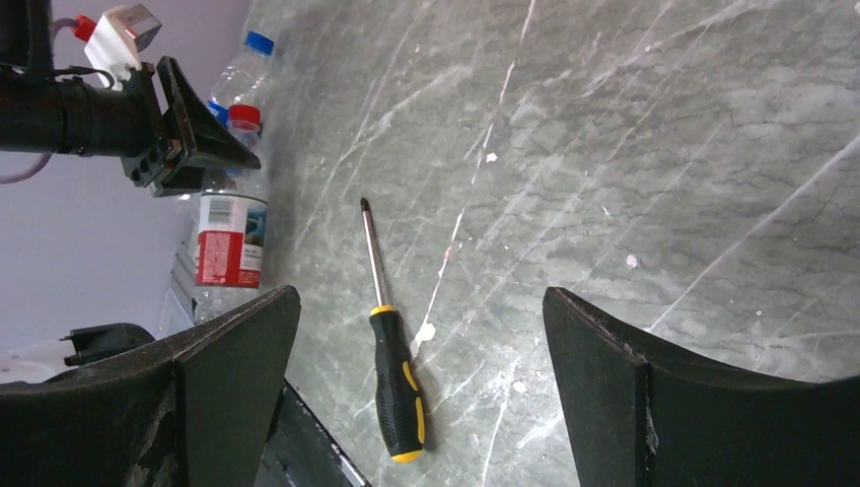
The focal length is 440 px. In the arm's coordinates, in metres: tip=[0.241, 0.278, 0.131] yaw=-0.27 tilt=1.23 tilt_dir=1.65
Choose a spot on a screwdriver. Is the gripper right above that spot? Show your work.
Screwdriver: pixel (399, 403)
Where the gripper would land: (583, 311)
Error right in the picture ≈ -0.117 m
Error up in the picture ≈ -0.055 m
Picture right, in the arm's axes = (cos(yaw), sin(yaw)) = (cos(-0.27), sin(-0.27)) = (0.964, -0.267)
Picture up, in the arm's axes = (-sin(yaw), cos(yaw)) = (0.267, 0.964)
Move = error right × picture right + error up × picture up = -0.117 × (0.964, -0.267) + (-0.055) × (0.267, 0.964) = (-0.127, -0.022) m
Target = tip + move = (0.241, 0.278) + (-0.127, -0.022) = (0.114, 0.256) m
Length of the move = √((-0.127)² + (-0.022)²) = 0.129 m
Lined up (within 0.02 m)? 0.129 ≥ 0.02, so no
